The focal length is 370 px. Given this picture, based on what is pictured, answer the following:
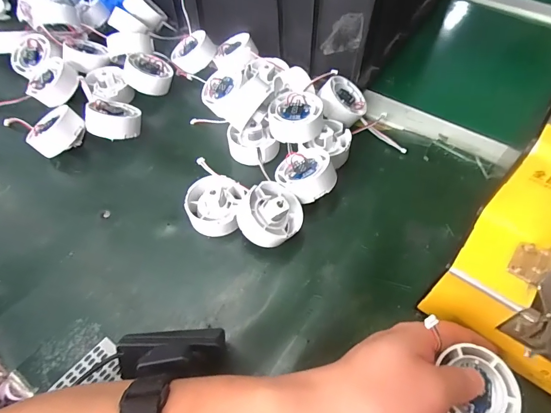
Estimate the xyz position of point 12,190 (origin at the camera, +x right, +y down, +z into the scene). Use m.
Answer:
(-0.273, -0.016, 0.387)

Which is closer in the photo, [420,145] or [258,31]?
[420,145]

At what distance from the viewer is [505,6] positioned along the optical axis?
59.3 cm

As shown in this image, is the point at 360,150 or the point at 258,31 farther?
the point at 258,31

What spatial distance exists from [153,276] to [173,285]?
0.022 m

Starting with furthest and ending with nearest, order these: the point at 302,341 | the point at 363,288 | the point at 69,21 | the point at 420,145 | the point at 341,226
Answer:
the point at 69,21 → the point at 420,145 → the point at 341,226 → the point at 363,288 → the point at 302,341

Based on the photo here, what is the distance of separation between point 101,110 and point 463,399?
0.402 m

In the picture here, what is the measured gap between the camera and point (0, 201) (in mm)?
388

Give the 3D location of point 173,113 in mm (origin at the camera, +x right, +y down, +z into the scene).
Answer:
(-127, -116, 466)

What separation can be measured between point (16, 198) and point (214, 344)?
28.2 cm

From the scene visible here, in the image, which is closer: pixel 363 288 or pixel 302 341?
pixel 302 341

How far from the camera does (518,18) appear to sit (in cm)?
58.3

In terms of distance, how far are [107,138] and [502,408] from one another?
1.394 ft

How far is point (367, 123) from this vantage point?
418 mm

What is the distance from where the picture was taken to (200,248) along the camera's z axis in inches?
13.79

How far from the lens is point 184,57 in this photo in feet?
1.534

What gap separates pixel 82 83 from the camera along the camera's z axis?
0.443m

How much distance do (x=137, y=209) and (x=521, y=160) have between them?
0.324 m

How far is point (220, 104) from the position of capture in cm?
42.0

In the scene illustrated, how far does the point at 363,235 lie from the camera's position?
0.343 metres

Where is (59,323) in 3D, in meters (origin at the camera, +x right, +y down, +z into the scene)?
(-0.175, 0.094, 0.303)

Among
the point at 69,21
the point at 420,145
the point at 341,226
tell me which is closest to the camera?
the point at 341,226

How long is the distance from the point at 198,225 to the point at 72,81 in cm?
25.2
